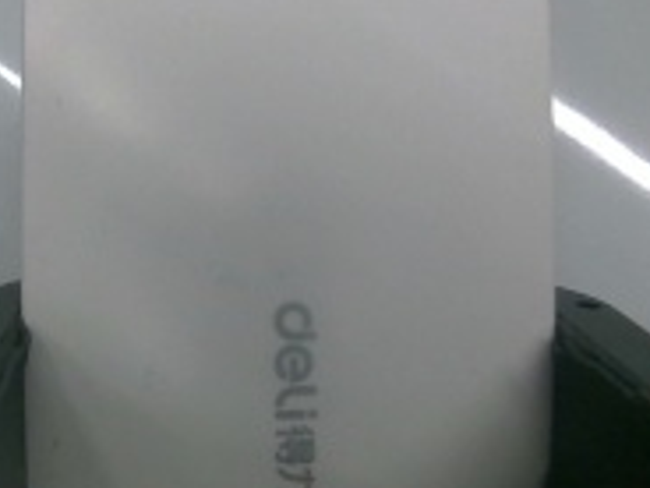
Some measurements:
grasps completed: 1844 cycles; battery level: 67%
(1) distance from camera to the point at (280,270)?
Solution: ~3.3 inches
(2) How far apart, point to point, are the point at (280,270) and point (612,358)?
Solution: ~1.4 inches
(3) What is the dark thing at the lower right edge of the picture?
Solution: A black gripper jaw
(4) depth from camera for point (83,213)
Solution: ~3.2 inches
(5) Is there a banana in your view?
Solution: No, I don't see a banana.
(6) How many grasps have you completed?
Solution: I have completed 1844 grasp cycles.
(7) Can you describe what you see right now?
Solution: A plain pale grey-white object with 'deli' printed sideways on it fills most of the view, with dark gripper jaws on both sides and a grey background with bright streaks.
